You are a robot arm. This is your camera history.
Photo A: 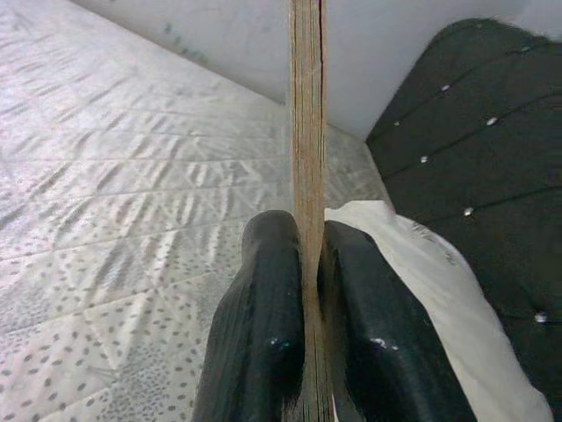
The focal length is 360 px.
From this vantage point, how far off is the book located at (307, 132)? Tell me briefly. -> Looks like 9.4 cm.
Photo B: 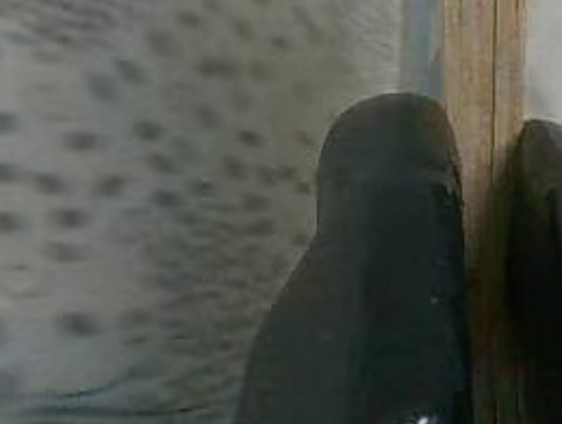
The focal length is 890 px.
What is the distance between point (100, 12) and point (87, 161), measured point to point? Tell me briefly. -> About 3.9 cm.
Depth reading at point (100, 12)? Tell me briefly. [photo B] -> Maybe 22.9 cm.
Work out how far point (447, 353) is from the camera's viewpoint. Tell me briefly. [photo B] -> About 6.2 cm.
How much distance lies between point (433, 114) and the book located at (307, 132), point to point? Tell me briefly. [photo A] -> Close to 107.7 cm.
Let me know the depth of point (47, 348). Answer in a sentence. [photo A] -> The camera is 38.3 cm from point (47, 348).
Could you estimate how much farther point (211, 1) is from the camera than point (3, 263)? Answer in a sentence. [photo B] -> It's 5.8 cm farther away.
